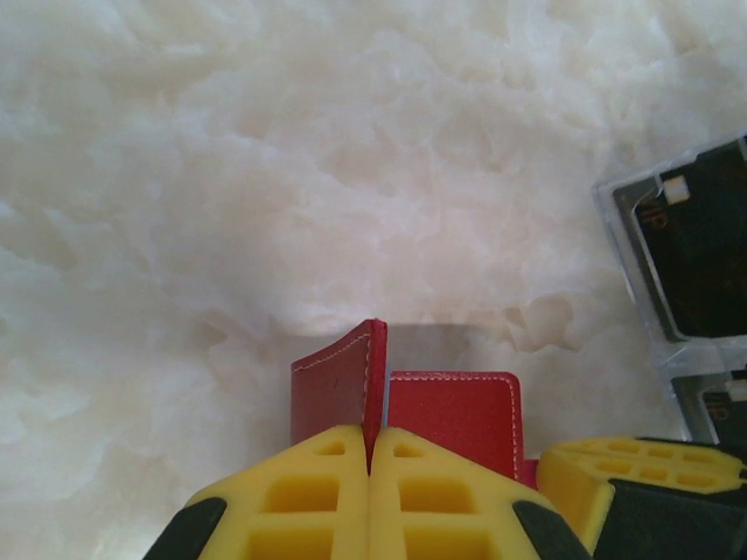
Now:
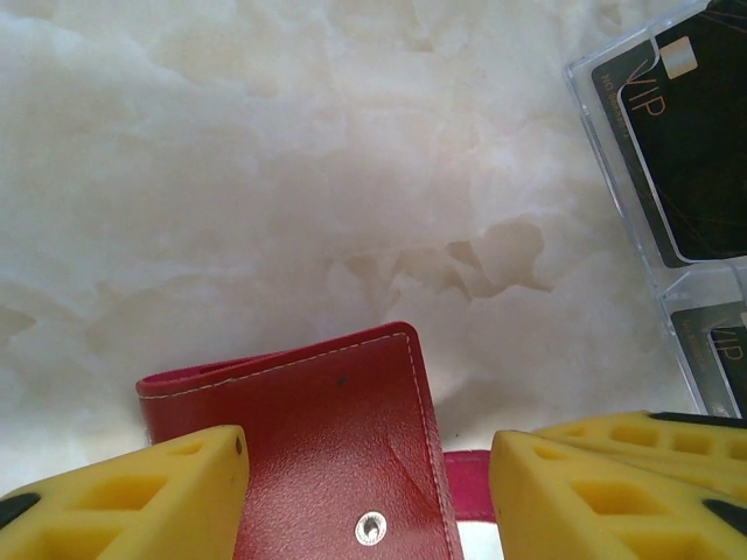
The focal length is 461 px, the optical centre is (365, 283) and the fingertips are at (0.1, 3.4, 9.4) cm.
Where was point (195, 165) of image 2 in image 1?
[339, 238]
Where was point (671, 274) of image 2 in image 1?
[671, 347]
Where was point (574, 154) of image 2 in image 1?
[597, 249]
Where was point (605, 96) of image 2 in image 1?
[622, 210]
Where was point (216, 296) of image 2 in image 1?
[344, 331]
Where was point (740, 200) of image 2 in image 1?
[724, 295]
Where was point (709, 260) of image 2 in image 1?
[700, 338]
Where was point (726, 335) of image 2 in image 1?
[714, 399]
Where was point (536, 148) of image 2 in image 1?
[570, 243]
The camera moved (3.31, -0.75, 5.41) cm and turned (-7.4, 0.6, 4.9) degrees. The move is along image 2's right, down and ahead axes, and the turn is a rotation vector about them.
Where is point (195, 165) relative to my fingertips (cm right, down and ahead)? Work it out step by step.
Match in image 1: (339, 238)
Lens distortion: small
Without the rotation = (339, 238) rotated by (7.4, -0.6, -4.9) degrees = (327, 179)
Disparity in x = 327 − 195 = 132 px
Pixels from centre = 327 − 365 = -38 px
Depth = (focal length × move right − pixels from centre × move ahead) / disparity = (461 × 3.31 − (-38) × 5.41) / 132 = (1525.91 − (-205.58)) / 132 = 1731.49 / 132 = 13.1 cm
Right of the camera = (x − centre x) × depth / focal length = (195 − 365) × 13.1 / 461 = -4.8 cm
Down from the camera = (y − centre y) × depth / focal length = (165 − 283) × 13.1 / 461 = -3.4 cm
Offset = (right, down, depth) − fingertips = (-4.8, -3.4, 13.1) − (0.1, 3.4, 9.4) = (-4.9, -6.8, 3.7) cm
Is that point where the fingertips would close? no
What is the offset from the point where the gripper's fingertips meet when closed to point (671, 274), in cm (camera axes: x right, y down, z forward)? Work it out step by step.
Match in image 1: (671, 347)
Lens distortion: small
Without the rotation = (671, 347) rotated by (7.4, -0.6, -4.9) degrees = (664, 261)
Disparity in y = 261 − 274 = -13 px
Pixels from centre = 261 − 283 = -22 px
Depth = (focal length × move down − pixels from centre × move ahead) / disparity = (461 × (-0.75) − (-22) × 5.41) / (-13) = (-345.75 − (-119.02)) / (-13) = -226.73 / (-13) = 17.4 cm
Right of the camera ≈ 11.7 cm
Down from the camera ≈ -0.4 cm
Offset = (right, down, depth) − fingertips = (11.7, -0.4, 17.4) − (0.1, 3.4, 9.4) = (11.6, -3.8, 8.0) cm
Is that point where the fingertips would close? no
